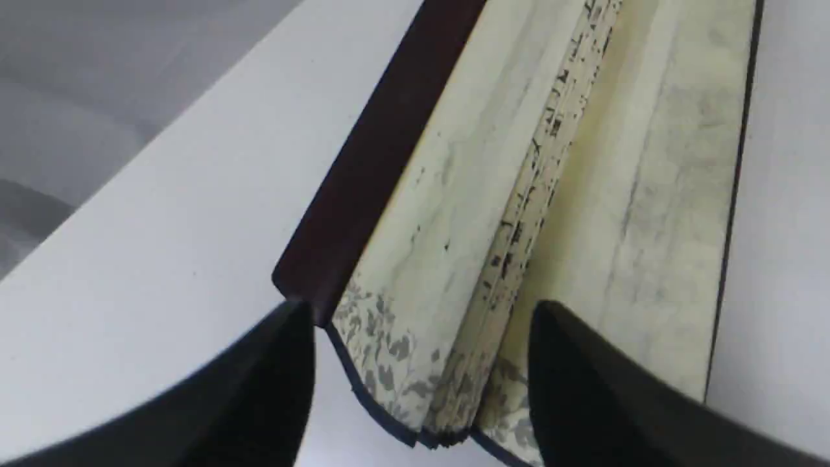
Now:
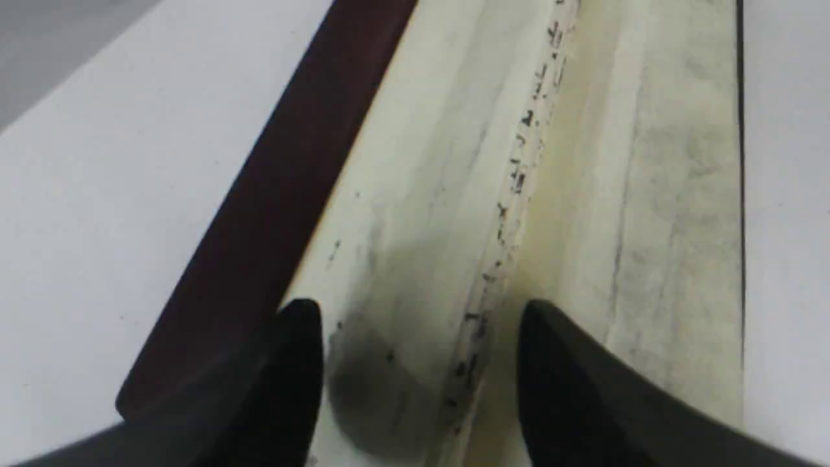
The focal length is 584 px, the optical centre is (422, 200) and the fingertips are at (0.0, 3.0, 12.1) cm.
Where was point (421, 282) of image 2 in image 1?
[469, 195]
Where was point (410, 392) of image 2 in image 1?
[457, 273]
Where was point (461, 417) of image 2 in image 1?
[496, 298]
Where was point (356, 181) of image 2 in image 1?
[439, 124]
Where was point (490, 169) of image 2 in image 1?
[528, 113]
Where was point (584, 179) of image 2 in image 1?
[615, 128]
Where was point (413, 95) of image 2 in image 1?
[479, 56]
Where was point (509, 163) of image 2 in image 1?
[545, 110]
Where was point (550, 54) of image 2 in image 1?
[588, 25]
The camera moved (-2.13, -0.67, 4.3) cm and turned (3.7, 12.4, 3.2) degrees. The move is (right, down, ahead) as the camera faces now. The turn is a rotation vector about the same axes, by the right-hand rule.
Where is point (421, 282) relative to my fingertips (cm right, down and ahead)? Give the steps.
Match in image 1: (469, 195)
Lens distortion: small
Without the rotation = (469, 195) rotated by (-3.7, -12.4, -3.2) degrees = (343, 234)
Disparity in x = 343 - 421 = -78 px
Pixels from centre = 343 - 422 = -79 px
Depth = (focal length · move right - pixels from centre · move ahead) / disparity = (584 · (-2.13) - (-79) · 4.3) / (-78) = (-1243.92 - (-339.7)) / (-78) = -904.22 / (-78) = 11.6 cm
Right of the camera = (x - centre x) · depth / focal length = (421 - 422) · 11.6 / 584 = 0.0 cm
Down from the camera = (y - centre y) · depth / focal length = (282 - 200) · 11.6 / 584 = 1.6 cm
Offset = (right, down, depth) - fingertips = (0.0, 1.6, 11.6) - (0.0, 3.0, 12.1) = (0.0, -1.4, -0.5) cm
Would closing now pinch that exact spot? maybe
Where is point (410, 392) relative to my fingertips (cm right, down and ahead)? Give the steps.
Match in image 1: (457, 273)
Lens distortion: small
Without the rotation = (457, 273) rotated by (-3.7, -12.4, -3.2) degrees = (335, 314)
Disparity in y = 314 - 392 = -78 px
Pixels from centre = 314 - 200 = 114 px
Depth = (focal length · move down - pixels from centre · move ahead) / disparity = (584 · (-0.67) - 114 · 4.3) / (-78) = (-391.28 - 490.2) / (-78) = -881.48 / (-78) = 11.3 cm
Right of the camera = (x - centre x) · depth / focal length = (410 - 422) · 11.3 / 584 = -0.2 cm
Down from the camera = (y - centre y) · depth / focal length = (392 - 200) · 11.3 / 584 = 3.7 cm
Offset = (right, down, depth) - fingertips = (-0.2, 3.7, 11.3) - (0.0, 3.0, 12.1) = (-0.2, 0.7, -0.8) cm
Would closing now pinch that exact spot? yes
